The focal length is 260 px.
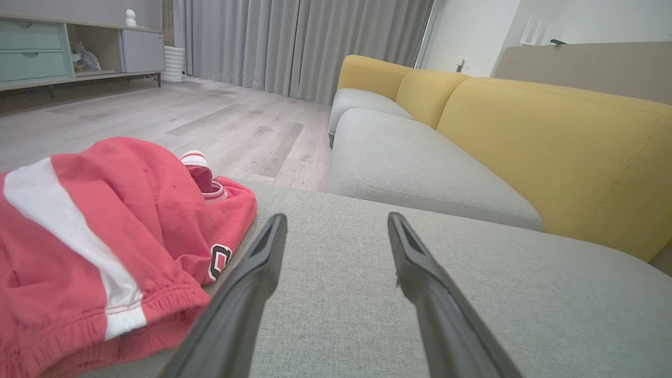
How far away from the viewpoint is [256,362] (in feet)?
0.58

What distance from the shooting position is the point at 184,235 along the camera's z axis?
213 mm

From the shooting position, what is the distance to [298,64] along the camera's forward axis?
3.31 metres

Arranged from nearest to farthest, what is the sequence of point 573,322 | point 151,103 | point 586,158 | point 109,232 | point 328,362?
1. point 109,232
2. point 328,362
3. point 573,322
4. point 586,158
5. point 151,103

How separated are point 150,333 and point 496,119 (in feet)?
4.08

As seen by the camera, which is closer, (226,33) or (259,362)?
(259,362)

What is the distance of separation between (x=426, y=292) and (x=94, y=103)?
2.45 metres

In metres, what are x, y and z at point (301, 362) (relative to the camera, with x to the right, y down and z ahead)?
(-0.026, 0.120, 0.188)

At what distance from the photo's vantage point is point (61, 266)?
0.15 meters

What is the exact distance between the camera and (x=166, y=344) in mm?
165

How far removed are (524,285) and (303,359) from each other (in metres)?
0.28

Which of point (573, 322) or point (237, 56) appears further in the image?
point (237, 56)

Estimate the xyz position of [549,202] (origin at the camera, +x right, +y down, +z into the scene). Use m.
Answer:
(0.613, 0.005, 0.719)

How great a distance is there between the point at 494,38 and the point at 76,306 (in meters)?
2.25

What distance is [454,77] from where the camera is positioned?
62.49 inches

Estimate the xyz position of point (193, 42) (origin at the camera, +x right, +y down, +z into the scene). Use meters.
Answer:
(-1.810, -2.004, 3.172)

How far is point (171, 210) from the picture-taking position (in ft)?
0.70

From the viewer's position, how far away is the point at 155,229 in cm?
19.3

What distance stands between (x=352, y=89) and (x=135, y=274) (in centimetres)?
259.2

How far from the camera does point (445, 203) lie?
0.63 metres

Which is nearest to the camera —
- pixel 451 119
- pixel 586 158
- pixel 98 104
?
pixel 586 158

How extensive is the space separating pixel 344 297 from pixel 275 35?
3.69 metres

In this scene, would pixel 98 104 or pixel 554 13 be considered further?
pixel 98 104
